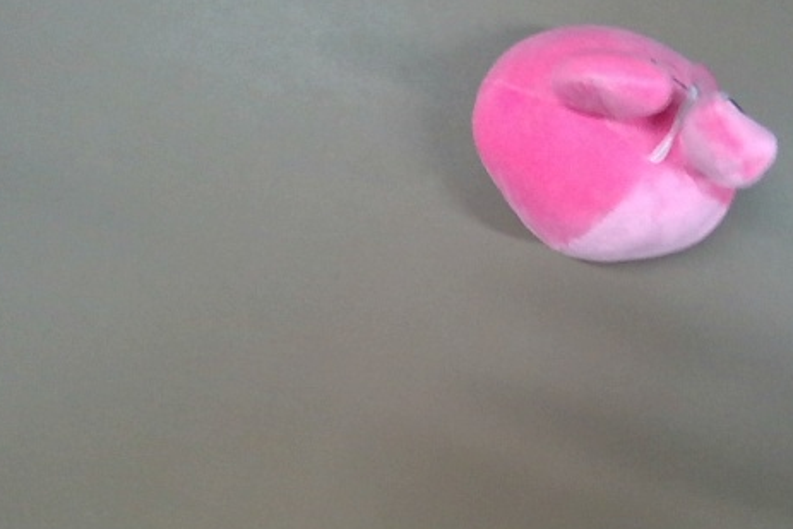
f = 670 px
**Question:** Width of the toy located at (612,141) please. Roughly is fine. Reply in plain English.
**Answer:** To fit around the toy located at (612,141), the fingers should spread 17 centimetres.

